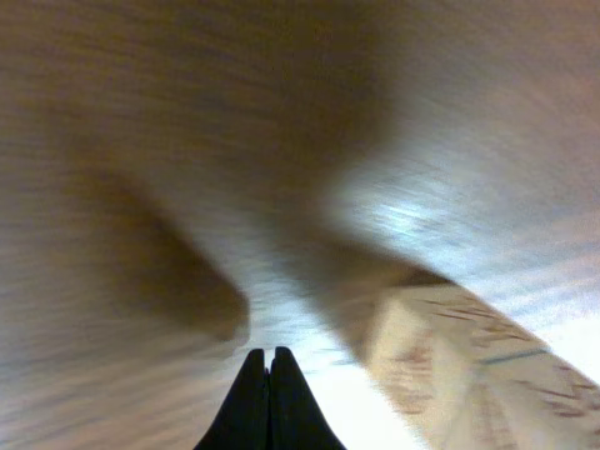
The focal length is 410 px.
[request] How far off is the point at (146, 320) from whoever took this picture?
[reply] 85 millimeters
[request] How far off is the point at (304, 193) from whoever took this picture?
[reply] 90 millimeters
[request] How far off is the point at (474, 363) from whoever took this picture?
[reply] 92 millimeters
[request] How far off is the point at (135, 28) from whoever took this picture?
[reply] 63 millimeters
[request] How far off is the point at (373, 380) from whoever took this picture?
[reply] 130 millimeters
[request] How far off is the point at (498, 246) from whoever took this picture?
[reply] 131 millimeters
